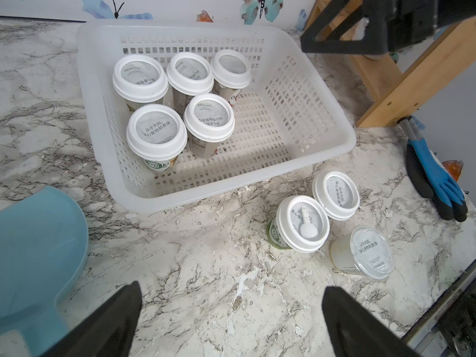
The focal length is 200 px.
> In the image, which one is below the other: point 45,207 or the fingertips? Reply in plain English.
The fingertips appear below point 45,207 in the image.
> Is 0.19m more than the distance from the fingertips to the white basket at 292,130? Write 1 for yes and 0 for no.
0
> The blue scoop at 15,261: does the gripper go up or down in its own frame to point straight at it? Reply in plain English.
In the end effector's frame, the vertical direction toward the blue scoop at 15,261 is down.
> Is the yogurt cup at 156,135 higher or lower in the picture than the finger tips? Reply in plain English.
The yogurt cup at 156,135 is higher in the picture.
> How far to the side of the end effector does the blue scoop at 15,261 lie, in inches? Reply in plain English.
Measured sideways from the fingers, the position of the blue scoop at 15,261 is 9.4in left.
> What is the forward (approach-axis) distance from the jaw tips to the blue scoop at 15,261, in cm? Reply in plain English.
The along-axis distance from the fingertips to the blue scoop at 15,261 works out to 9.8cm.
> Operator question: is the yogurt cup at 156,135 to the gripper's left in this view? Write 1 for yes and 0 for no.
1
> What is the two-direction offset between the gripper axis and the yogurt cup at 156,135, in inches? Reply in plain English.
To center the yogurt cup at 156,135 on the tool axis, the gripper moves 3.5in left and 1.1in up.
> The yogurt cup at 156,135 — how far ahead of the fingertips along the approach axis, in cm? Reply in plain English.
Moving straight along its axis, the tool tip reaches the level of the yogurt cup at 156,135 after 17.3cm.
